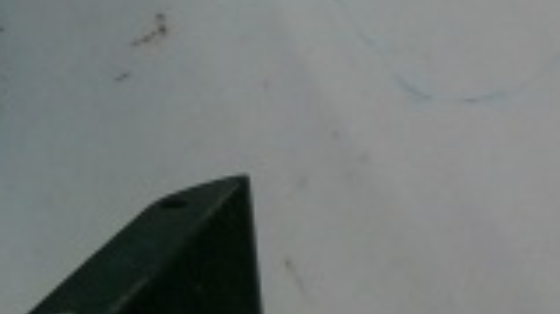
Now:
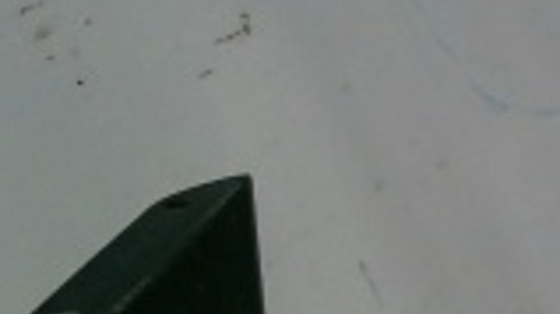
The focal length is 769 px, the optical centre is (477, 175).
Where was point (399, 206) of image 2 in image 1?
[325, 201]
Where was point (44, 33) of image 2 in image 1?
out of view
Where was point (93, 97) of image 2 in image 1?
[7, 105]
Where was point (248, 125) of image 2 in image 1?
[167, 127]
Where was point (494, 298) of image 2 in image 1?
[424, 289]
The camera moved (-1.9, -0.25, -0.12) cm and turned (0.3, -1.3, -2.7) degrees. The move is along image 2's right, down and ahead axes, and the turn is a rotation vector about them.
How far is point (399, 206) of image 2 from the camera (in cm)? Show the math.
Match in image 1: (325, 201)
Lens distortion: small
With the camera's turn undone = (325, 201) rotated by (-0.3, 1.3, 2.7) degrees = (342, 198)
Parallax in x = 342 − 399 = -57 px
Pixels from centre = 342 − 477 = -135 px
Depth = (focal length × move right − pixels from centre × move ahead) / parallax = (769 × (-1.9) − (-135) × (-0.12)) / (-57) = (-1461.1 − 16.2) / (-57) = -1477.3 / (-57) = 25.9 cm
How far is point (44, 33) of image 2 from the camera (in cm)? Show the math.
Match in image 1: out of view, so can't triangulate
Depth by eye ≈ 25.8 cm
